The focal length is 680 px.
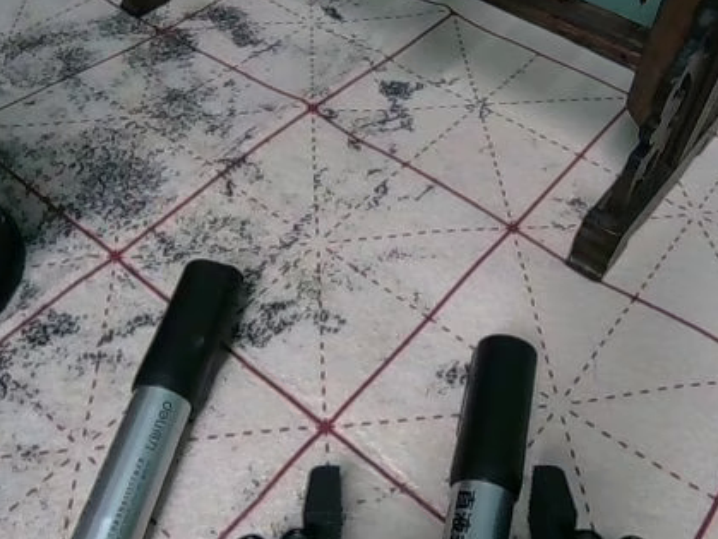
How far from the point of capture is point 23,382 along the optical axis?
0.701ft

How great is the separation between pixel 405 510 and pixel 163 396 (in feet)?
0.24

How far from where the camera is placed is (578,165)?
26.4cm

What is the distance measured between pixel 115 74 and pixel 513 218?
0.19 m

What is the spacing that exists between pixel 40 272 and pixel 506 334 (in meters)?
0.16

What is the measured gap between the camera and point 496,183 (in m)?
0.26

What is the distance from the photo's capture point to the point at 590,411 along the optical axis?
0.20 meters

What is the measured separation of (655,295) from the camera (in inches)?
8.80

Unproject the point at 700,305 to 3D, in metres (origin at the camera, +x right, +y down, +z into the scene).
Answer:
(0.115, 0.012, 0.220)

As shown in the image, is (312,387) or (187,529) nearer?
(187,529)

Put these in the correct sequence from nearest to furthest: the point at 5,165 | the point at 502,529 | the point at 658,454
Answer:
1. the point at 502,529
2. the point at 658,454
3. the point at 5,165

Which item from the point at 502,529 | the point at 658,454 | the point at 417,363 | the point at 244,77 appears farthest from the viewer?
the point at 244,77

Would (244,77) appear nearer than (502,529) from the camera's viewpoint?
No

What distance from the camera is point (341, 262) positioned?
238 millimetres

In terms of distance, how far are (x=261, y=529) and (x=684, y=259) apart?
0.17m

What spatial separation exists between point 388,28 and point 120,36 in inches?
4.99

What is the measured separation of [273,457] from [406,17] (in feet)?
0.76

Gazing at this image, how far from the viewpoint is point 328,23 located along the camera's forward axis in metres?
0.33

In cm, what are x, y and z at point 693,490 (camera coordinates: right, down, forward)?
(9.4, 6.2, 18.2)

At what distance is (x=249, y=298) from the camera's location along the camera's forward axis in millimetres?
230

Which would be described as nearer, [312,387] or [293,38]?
[312,387]

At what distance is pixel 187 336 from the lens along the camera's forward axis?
0.20m

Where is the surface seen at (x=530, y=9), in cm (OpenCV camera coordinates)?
(6.1, -9.2, 23.5)
